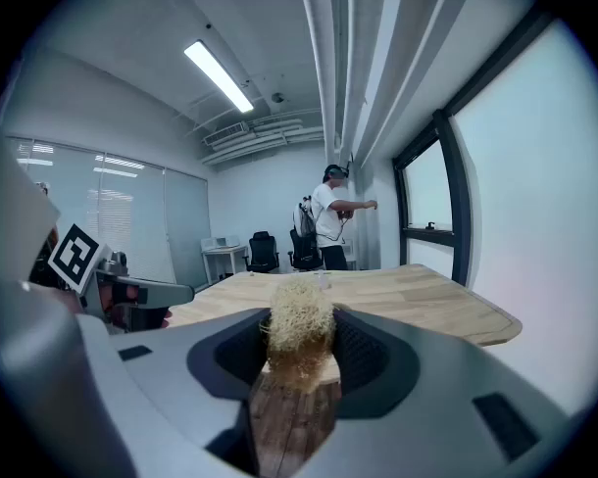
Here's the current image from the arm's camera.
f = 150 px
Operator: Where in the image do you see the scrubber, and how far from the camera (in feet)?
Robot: (300,324), 0.3 feet
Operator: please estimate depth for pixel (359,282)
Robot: About 2.4 feet.
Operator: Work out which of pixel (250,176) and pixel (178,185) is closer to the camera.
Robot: Pixel (178,185).
